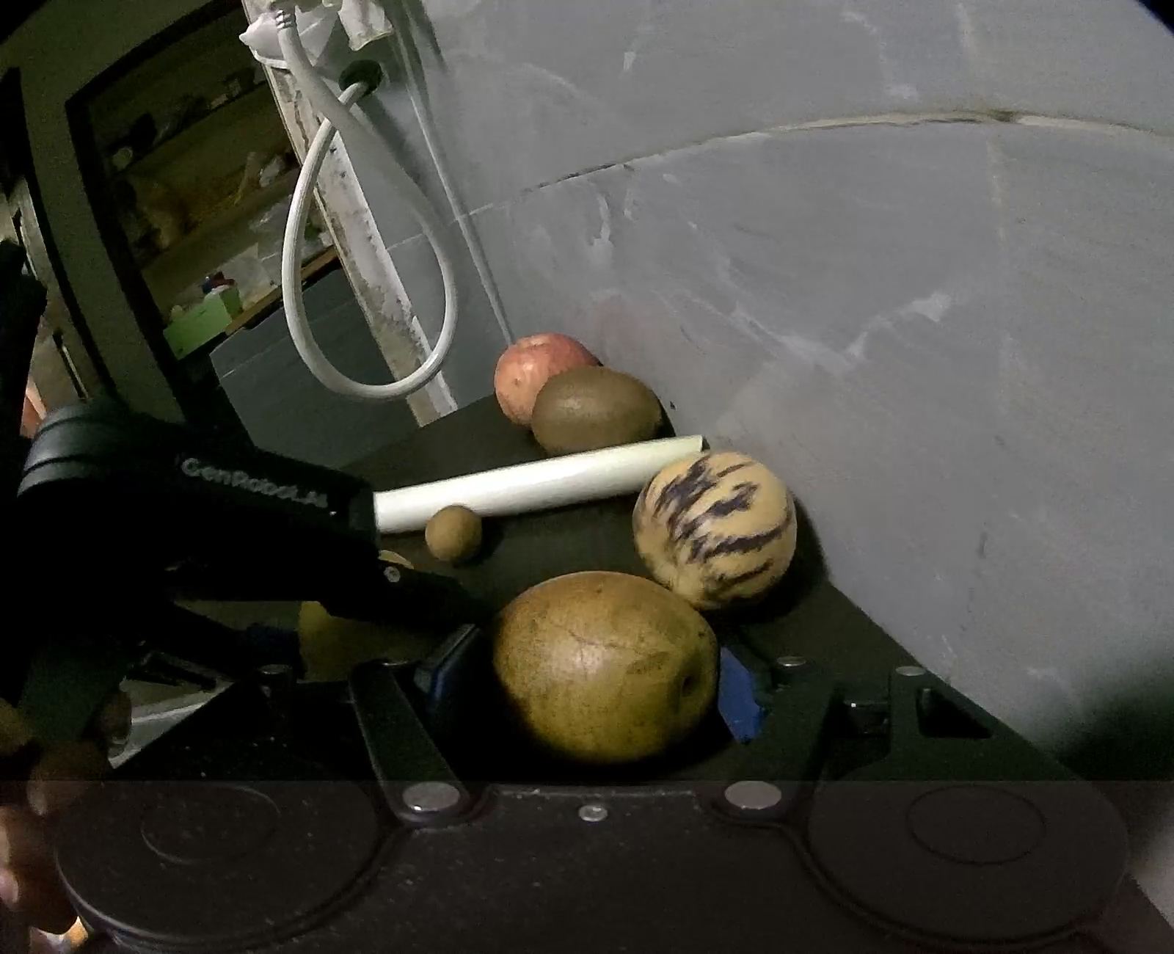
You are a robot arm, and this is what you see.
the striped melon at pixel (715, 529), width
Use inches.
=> Roughly 1.9 inches.
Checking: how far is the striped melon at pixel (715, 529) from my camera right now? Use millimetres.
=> Roughly 147 millimetres.
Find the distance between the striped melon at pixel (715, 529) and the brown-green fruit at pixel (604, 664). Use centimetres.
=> Roughly 5.4 centimetres.
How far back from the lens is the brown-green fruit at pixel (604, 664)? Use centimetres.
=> Roughly 11.1 centimetres.
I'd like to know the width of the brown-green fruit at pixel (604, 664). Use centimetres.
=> Roughly 5.1 centimetres.
